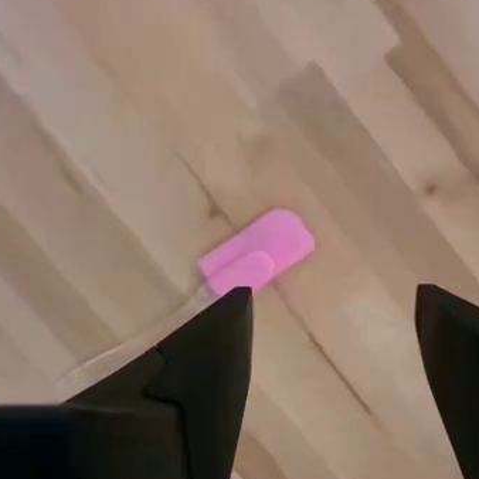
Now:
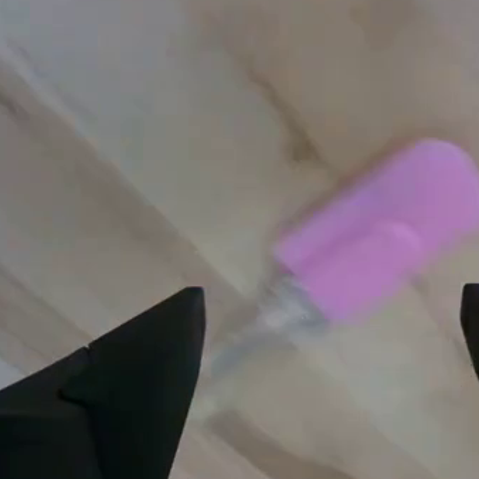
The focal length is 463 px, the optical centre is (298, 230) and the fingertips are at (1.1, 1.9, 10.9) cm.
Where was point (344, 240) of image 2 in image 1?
[236, 262]
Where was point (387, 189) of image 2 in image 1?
[258, 234]
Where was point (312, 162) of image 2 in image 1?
[220, 218]
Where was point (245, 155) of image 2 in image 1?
[186, 213]
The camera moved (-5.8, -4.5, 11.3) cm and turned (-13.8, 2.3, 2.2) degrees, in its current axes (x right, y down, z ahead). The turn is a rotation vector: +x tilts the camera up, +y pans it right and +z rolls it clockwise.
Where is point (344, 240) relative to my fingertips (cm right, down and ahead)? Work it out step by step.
In image 1: (236, 262)
Lens distortion: small
Without the rotation = (236, 262) rotated by (13.8, -2.3, -2.2) degrees = (215, 152)
Shift in x = 215 - 344 = -129 px
Pixels from centre = 215 - 298 = -83 px
Depth = (focal length * move right - pixels from centre * move ahead) / shift = (463 * (-5.8) - (-83) * 11.3) / (-129) = (-2685.4 - (-937.9)) / (-129) = -1747.5 / (-129) = 13.5 cm
Right of the camera = (x - centre x) * depth / focal length = (344 - 298) * 13.5 / 463 = 1.3 cm
Down from the camera = (y - centre y) * depth / focal length = (240 - 230) * 13.5 / 463 = 0.3 cm
From the fingertips = (right, down, depth) - fingertips = (1.3, 0.3, 13.5) - (1.1, 1.9, 10.9) = (0.2, -1.6, 2.6) cm
Between the fingers? no
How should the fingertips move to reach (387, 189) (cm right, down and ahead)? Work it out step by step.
In image 1: (258, 234)
Lens distortion: small
Without the rotation = (258, 234) rotated by (13.8, -2.3, -2.2) degrees = (236, 122)
Shift in x = 236 - 387 = -151 px
Pixels from centre = 236 - 298 = -62 px
Depth = (focal length * move right - pixels from centre * move ahead) / shift = (463 * (-5.8) - (-62) * 11.3) / (-151) = (-2685.4 - (-700.6)) / (-151) = -1984.8 / (-151) = 13.1 cm
Right of the camera = (x - centre x) * depth / focal length = (387 - 298) * 13.1 / 463 = 2.5 cm
Down from the camera = (y - centre y) * depth / focal length = (189 - 230) * 13.1 / 463 = -1.2 cm
From the fingertips = (right, down, depth) - fingertips = (2.5, -1.2, 13.1) - (1.1, 1.9, 10.9) = (1.4, -3.1, 2.2) cm
Between the fingers? no
